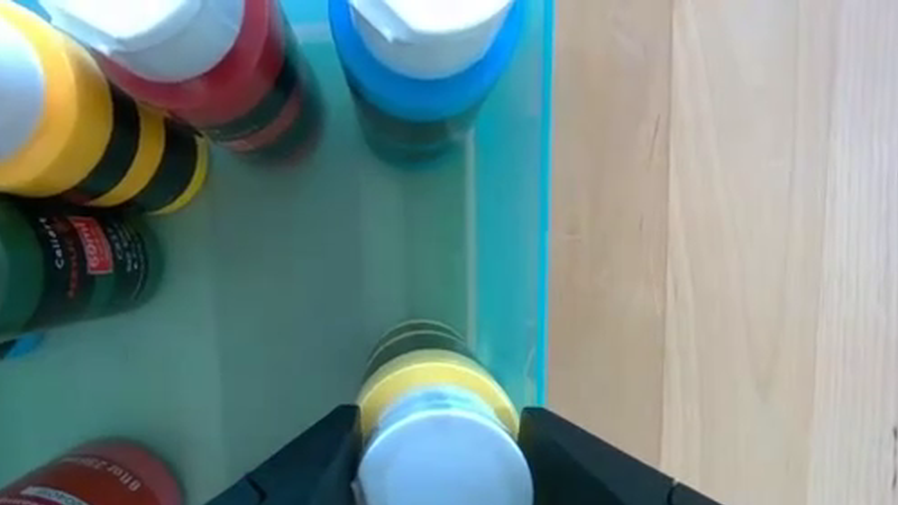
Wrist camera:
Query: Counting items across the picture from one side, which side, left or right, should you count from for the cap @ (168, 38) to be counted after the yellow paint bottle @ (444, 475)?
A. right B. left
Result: A.
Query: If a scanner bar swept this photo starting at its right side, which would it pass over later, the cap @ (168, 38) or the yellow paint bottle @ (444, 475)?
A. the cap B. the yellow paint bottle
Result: A.
